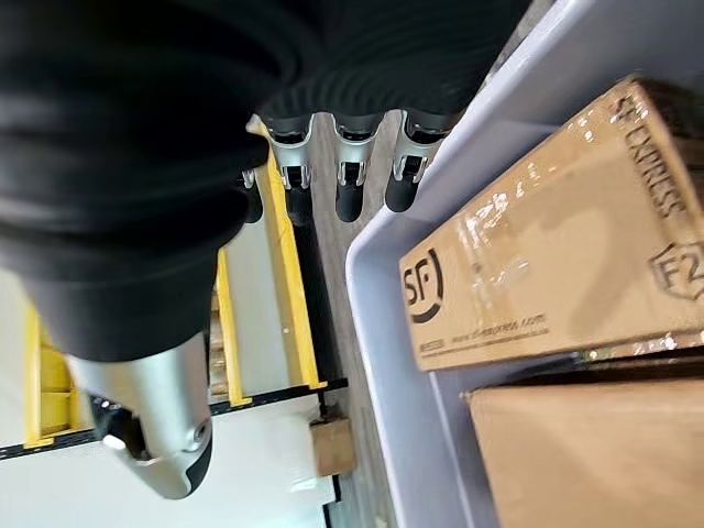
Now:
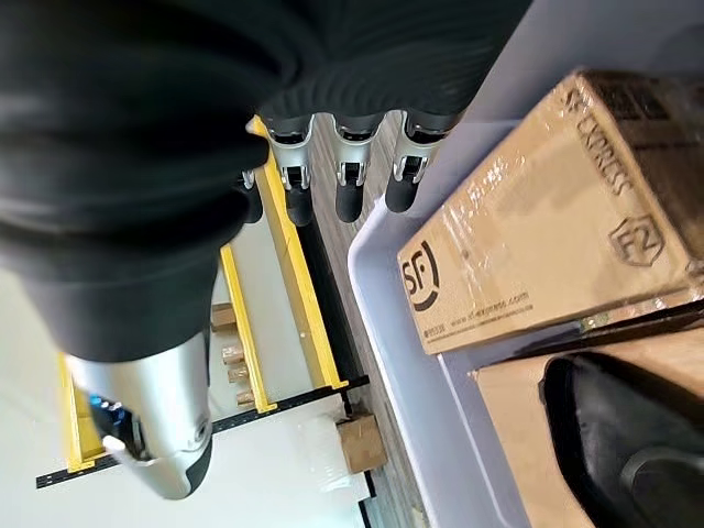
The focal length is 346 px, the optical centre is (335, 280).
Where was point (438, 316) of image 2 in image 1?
[437, 330]
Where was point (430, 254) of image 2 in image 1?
[437, 264]
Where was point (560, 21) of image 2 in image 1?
[627, 16]
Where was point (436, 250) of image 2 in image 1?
[444, 259]
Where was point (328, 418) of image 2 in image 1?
[302, 418]
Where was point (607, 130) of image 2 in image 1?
[661, 144]
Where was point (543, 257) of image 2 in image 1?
[568, 278]
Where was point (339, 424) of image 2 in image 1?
[312, 424]
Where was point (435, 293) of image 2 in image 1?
[437, 305]
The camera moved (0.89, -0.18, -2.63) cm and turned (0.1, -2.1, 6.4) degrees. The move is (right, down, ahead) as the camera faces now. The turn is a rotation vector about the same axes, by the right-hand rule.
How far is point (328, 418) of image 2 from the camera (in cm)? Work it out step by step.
In image 1: (302, 418)
Lens distortion: small
Without the rotation = (302, 418) rotated by (-0.1, 2.1, -6.4) degrees = (330, 421)
Disparity in y = 421 - 418 = 3 px, too small to triangulate
Depth by eye ≈ 126.9 cm
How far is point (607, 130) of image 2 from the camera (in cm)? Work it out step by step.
In image 1: (661, 144)
Lens distortion: small
Without the rotation = (661, 144) rotated by (-0.1, 2.1, -6.4) degrees = (667, 102)
Disparity in x = 667 - 607 = 60 px
Pixels from centre = 667 - 335 = 332 px
Depth = (focal length · move right - pixels from centre · move ahead) / disparity = (346 · 0.89 - 332 · (-2.63)) / 60 = (307.94 - (-873.16)) / 60 = 1181.1 / 60 = 19.7 cm
